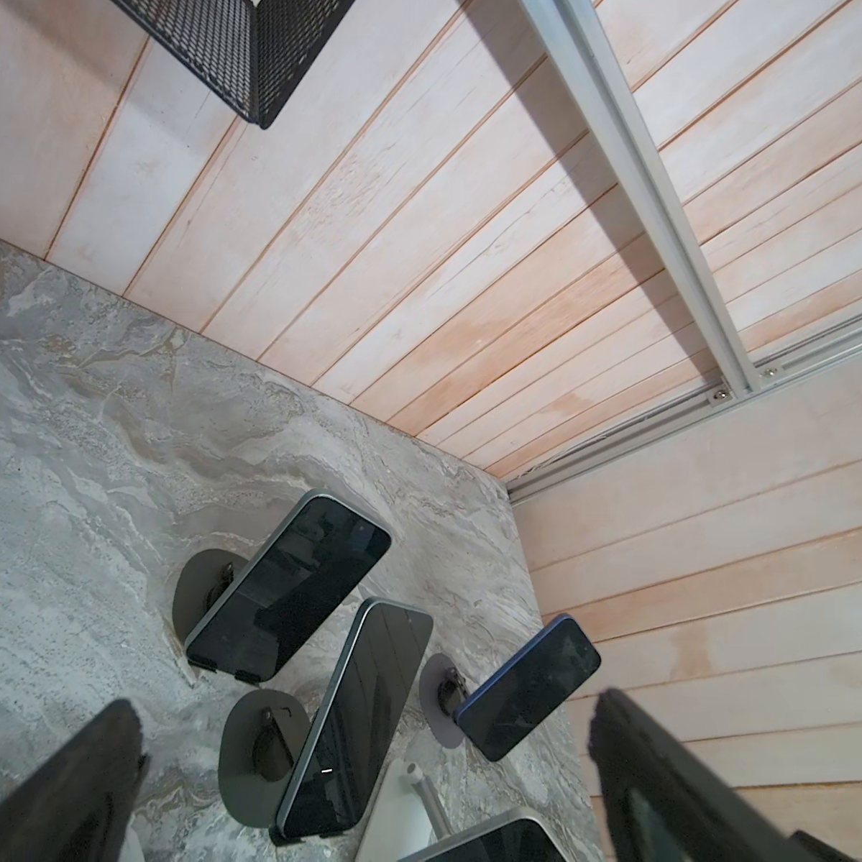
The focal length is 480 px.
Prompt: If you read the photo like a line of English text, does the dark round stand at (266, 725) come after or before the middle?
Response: before

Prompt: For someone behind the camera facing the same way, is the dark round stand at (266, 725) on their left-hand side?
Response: yes

